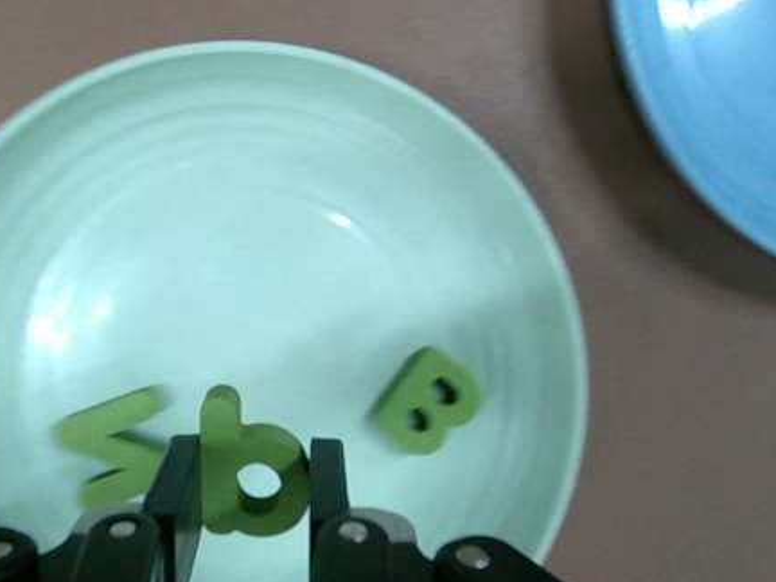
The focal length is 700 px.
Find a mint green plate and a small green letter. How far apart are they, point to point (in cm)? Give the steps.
Mint green plate: at (259, 218), depth ~ 21.8 cm
Small green letter: at (433, 394), depth ~ 21.7 cm
Offset in the image plane ~ 7.7 cm
Depth offset = 21.8 - 21.7 = 0.1 cm
Straight-line distance = sqrt(offset in the image plane**2 + depth offset**2) = sqrt(7.7**2 + 0.1**2) = 7.7 cm
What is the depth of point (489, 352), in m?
0.22
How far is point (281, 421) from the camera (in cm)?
21.8
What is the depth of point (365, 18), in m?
0.23
